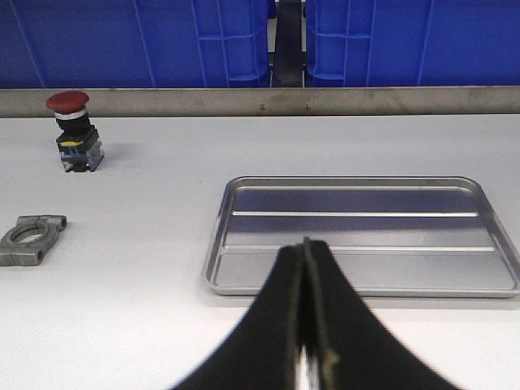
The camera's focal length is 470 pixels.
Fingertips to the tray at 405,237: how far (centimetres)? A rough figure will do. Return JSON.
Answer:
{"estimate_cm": 29}
